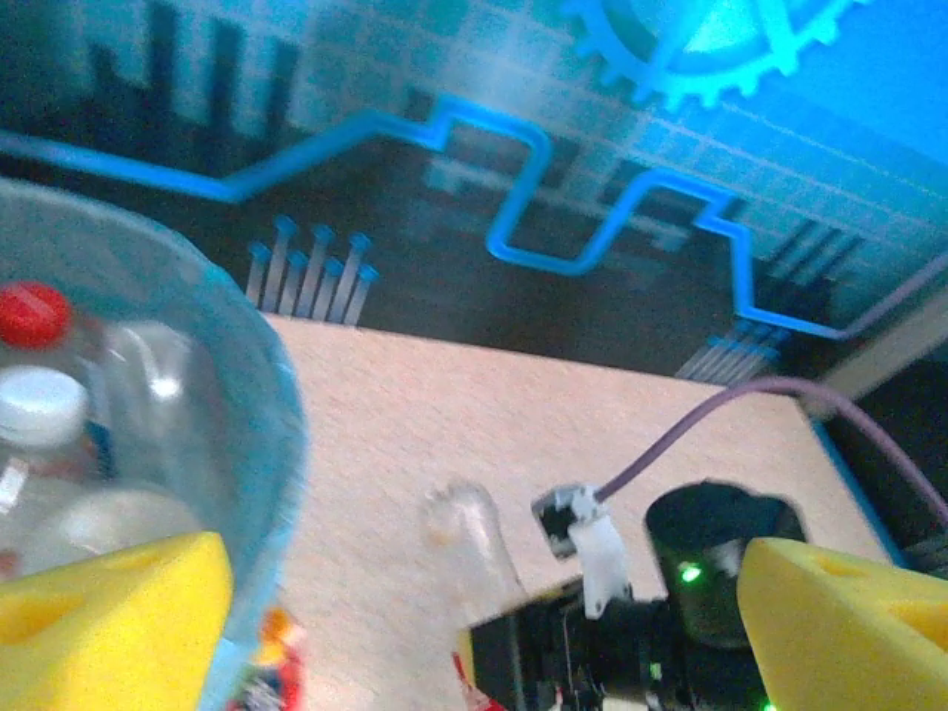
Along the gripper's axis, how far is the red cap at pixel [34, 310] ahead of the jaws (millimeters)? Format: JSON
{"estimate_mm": 177}
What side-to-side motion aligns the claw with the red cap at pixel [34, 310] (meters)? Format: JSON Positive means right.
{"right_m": -0.211}
